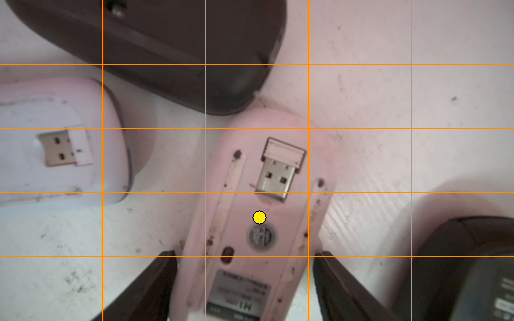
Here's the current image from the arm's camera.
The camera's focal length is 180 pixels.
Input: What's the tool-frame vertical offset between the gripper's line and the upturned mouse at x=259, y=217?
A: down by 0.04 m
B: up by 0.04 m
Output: B: up by 0.04 m
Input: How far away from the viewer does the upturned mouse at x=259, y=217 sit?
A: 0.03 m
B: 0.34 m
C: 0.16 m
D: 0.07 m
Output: D: 0.07 m
